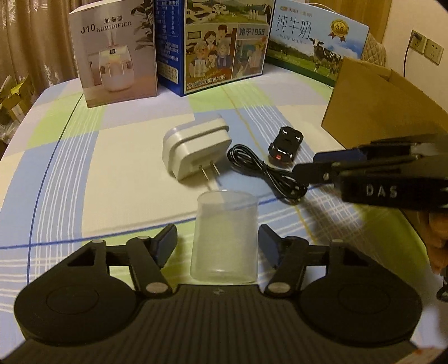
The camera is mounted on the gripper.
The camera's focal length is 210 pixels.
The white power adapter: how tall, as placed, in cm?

~6.0 centimetres.

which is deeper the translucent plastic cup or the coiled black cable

The coiled black cable.

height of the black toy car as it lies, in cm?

~2.1 centimetres.

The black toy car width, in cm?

~3.1 centimetres.

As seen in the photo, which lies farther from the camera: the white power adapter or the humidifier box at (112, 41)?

The humidifier box.

